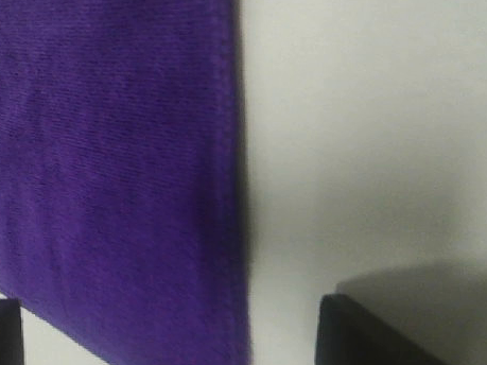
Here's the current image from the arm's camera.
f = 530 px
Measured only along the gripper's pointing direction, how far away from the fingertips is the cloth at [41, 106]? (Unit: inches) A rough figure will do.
roughly 3 inches
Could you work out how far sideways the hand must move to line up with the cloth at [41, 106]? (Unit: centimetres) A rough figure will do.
left: 4 centimetres
